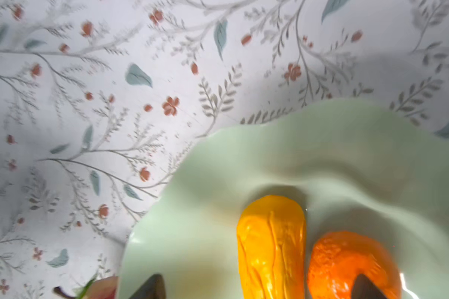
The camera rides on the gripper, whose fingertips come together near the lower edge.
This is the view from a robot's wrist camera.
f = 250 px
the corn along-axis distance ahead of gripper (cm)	3
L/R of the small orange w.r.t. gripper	right
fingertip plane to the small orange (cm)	3
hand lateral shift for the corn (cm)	1 right
